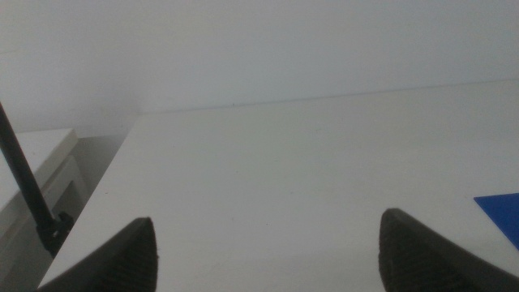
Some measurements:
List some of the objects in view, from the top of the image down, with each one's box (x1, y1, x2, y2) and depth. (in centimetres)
black metal pole: [0, 103, 54, 229]; 41.2 cm
white cabinet: [0, 129, 89, 291]; 54.8 cm
blue flat sheet: [474, 193, 519, 250]; 35.5 cm

